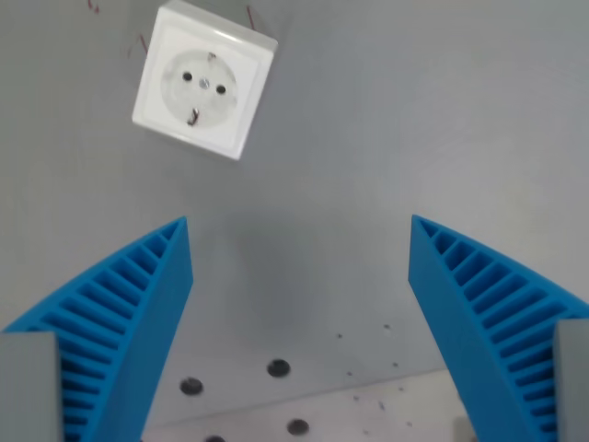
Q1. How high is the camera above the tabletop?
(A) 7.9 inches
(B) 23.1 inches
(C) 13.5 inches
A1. C

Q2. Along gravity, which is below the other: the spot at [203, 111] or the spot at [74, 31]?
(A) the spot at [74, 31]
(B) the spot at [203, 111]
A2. A

